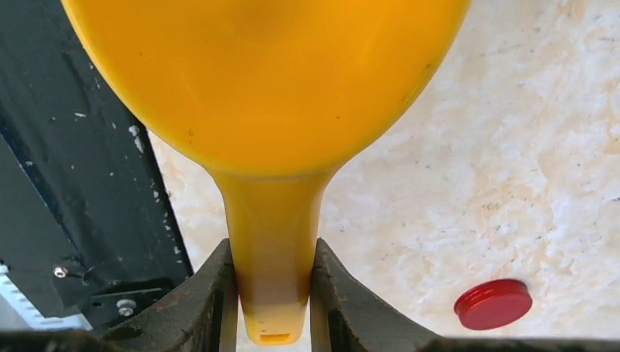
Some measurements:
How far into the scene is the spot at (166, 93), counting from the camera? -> 84 millimetres from the camera.
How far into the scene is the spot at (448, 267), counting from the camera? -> 345 millimetres from the camera.
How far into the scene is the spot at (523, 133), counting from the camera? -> 257 millimetres from the camera.
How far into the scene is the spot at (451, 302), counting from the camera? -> 384 millimetres from the camera.
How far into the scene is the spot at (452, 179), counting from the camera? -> 275 millimetres from the camera.
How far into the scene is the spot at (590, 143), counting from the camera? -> 270 millimetres from the camera.
